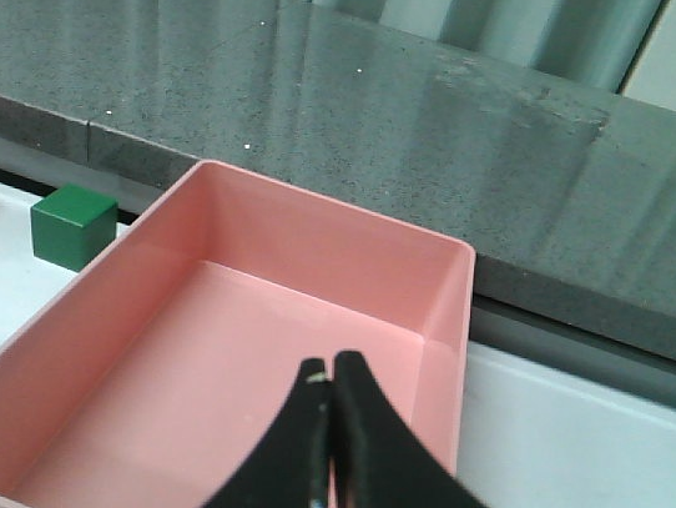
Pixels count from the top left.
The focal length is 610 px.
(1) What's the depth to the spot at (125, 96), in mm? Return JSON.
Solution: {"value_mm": 587}
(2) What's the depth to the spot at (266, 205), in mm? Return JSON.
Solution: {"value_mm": 507}
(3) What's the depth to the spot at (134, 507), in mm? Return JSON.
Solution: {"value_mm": 357}
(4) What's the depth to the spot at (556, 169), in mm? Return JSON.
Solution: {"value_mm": 686}
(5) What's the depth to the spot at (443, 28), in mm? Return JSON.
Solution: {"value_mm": 1071}
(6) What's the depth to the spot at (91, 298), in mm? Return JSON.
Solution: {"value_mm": 379}
